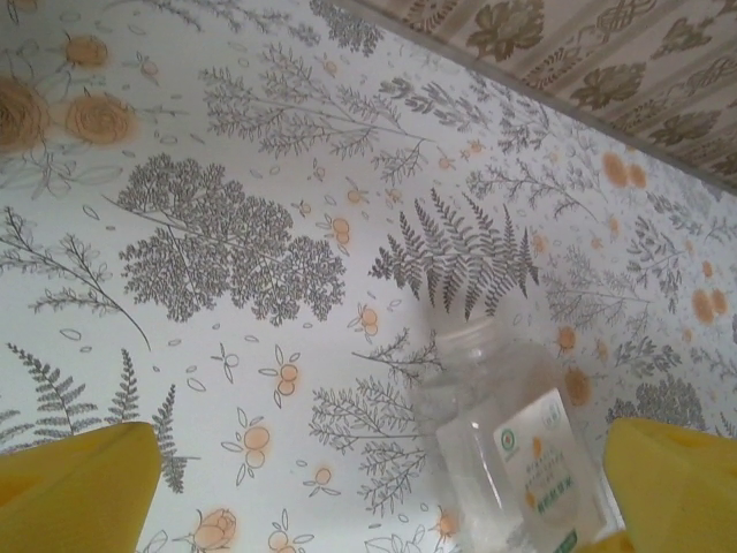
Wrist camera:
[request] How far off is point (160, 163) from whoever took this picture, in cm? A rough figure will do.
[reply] 24 cm.
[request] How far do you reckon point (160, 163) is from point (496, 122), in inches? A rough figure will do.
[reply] 11 in.
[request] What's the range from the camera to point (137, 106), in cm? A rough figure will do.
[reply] 24 cm.
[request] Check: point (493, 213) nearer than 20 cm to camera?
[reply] Nope.
